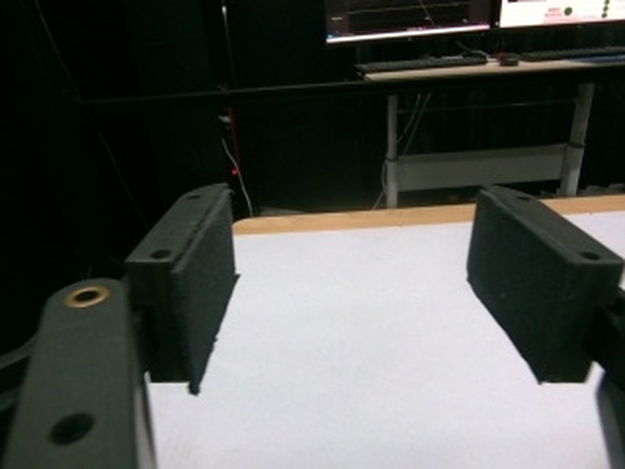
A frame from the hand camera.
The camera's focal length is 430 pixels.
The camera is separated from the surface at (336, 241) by 44.0 cm.
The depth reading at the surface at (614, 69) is 112.4 cm.
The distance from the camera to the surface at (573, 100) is 198.0 cm.
